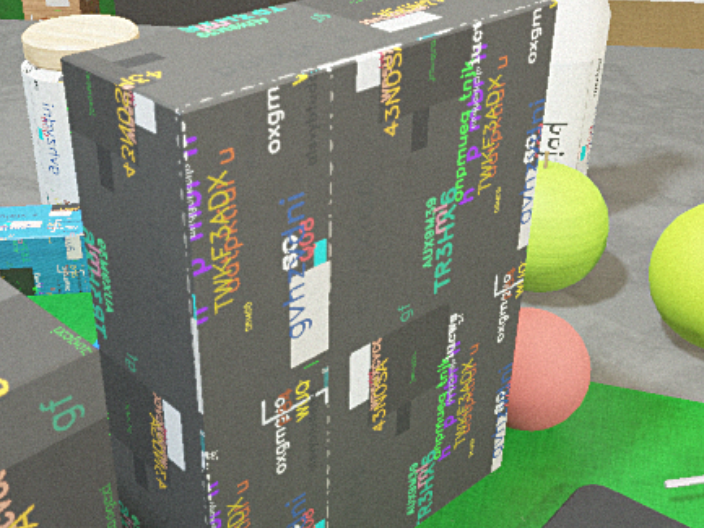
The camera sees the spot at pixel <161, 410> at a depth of 30.8 centimetres.
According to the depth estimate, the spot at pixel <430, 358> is 36.5 centimetres from the camera.
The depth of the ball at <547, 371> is 43.0 centimetres.
